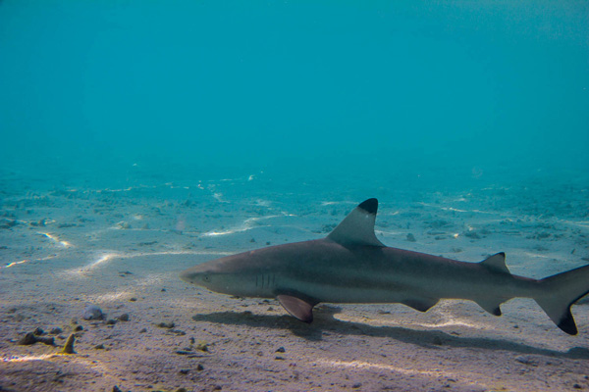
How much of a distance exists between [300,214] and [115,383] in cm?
1116

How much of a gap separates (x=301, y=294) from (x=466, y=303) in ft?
9.51

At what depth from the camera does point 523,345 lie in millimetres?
3182

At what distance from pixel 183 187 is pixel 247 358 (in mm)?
20315

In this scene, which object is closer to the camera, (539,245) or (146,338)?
(146,338)

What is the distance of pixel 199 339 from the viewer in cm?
272

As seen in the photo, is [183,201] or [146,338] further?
[183,201]

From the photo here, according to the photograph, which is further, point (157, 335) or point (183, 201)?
point (183, 201)

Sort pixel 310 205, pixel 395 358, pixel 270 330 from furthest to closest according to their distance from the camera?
pixel 310 205 > pixel 270 330 > pixel 395 358

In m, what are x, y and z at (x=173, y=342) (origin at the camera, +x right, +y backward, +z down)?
(-1.04, -2.59, 1.26)

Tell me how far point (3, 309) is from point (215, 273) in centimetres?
207

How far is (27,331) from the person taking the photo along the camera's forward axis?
258 centimetres

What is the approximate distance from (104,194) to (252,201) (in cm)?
851

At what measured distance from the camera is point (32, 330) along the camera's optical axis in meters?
2.61

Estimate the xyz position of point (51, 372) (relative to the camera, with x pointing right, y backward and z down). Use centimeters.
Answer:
(-144, -180, 105)

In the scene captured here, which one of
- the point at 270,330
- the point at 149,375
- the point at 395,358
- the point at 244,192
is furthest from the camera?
the point at 244,192

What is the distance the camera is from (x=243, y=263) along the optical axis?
3668mm

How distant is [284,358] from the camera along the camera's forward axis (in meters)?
2.46

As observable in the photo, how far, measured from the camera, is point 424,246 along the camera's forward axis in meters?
7.93

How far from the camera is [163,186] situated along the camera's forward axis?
2148 cm

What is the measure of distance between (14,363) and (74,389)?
583mm

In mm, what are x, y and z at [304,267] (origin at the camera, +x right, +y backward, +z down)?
(120, -3516, 828)

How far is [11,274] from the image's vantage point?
4586 millimetres
